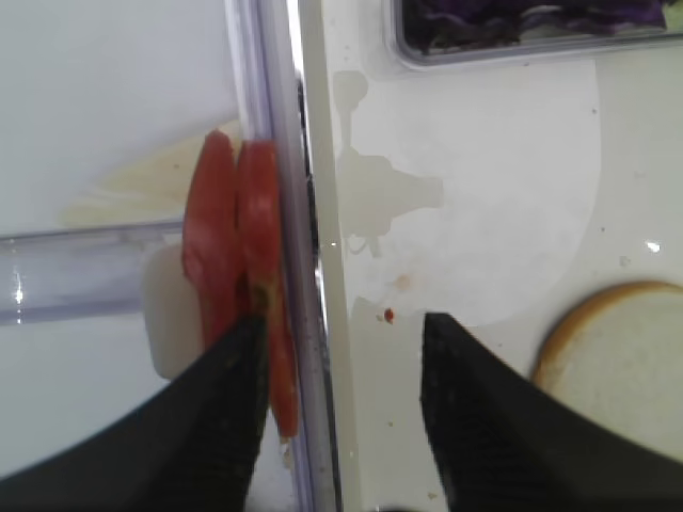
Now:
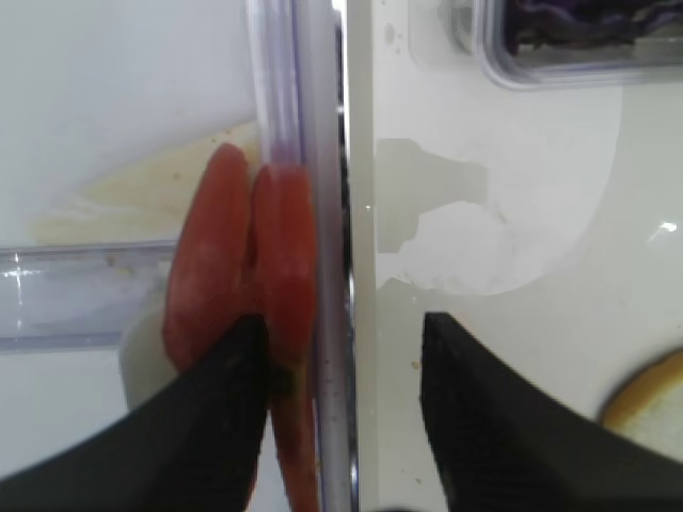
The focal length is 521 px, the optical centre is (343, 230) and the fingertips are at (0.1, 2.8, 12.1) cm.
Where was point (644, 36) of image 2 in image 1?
[522, 33]
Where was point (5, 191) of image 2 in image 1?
[37, 184]
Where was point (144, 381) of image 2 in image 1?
[163, 300]
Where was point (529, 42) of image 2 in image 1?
[442, 46]
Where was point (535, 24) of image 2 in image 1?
[443, 31]
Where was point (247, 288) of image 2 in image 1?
[234, 234]
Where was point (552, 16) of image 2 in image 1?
[449, 21]
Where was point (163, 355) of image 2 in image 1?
[182, 276]
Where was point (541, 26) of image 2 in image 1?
[448, 32]
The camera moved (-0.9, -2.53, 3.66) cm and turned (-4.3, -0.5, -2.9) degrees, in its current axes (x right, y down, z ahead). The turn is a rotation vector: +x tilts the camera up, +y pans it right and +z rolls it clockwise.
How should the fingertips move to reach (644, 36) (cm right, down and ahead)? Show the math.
Match in image 1: (522, 33)
Lens distortion: small
With the camera's turn undone = (522, 33) rotated by (4.3, 0.5, 2.9) degrees = (544, -4)
Parallax in x = 544 - 644 = -100 px
Pixels from centre = 544 - 343 = 201 px
Depth = (focal length * move right - pixels from centre * move ahead) / parallax = (521 * (-0.9) - 201 * 3.66) / (-100) = (-468.9 - 735.66) / (-100) = -1204.56 / (-100) = 12.0 cm
Right of the camera = (x - centre x) * depth / focal length = (644 - 343) * 12.0 / 521 = 6.9 cm
Down from the camera = (y - centre y) * depth / focal length = (36 - 230) * 12.0 / 521 = -4.5 cm
From the fingertips = (right, down, depth) - fingertips = (6.9, -4.5, 12.0) - (0.1, 2.8, 12.1) = (6.8, -7.3, -0.1) cm
If I closed now, would that point be between the fingertips? no
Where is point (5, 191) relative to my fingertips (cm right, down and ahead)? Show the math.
Match in image 1: (37, 184)
Lens distortion: small
With the camera's turn undone = (37, 184) rotated by (4.3, 0.5, 2.9) degrees = (44, 129)
Parallax in y = 129 - 191 = -62 px
Pixels from centre = 129 - 230 = -101 px
Depth = (focal length * move down - pixels from centre * move ahead) / parallax = (521 * (-2.53) - (-101) * 3.66) / (-62) = (-1318.13 - (-369.66)) / (-62) = -948.47 / (-62) = 15.3 cm
Right of the camera = (x - centre x) * depth / focal length = (5 - 343) * 15.3 / 521 = -9.9 cm
Down from the camera = (y - centre y) * depth / focal length = (191 - 230) * 15.3 / 521 = -1.1 cm
From the fingertips = (right, down, depth) - fingertips = (-9.9, -1.1, 15.3) - (0.1, 2.8, 12.1) = (-10.0, -3.9, 3.2) cm
If I closed now, would that point be between the fingertips? no
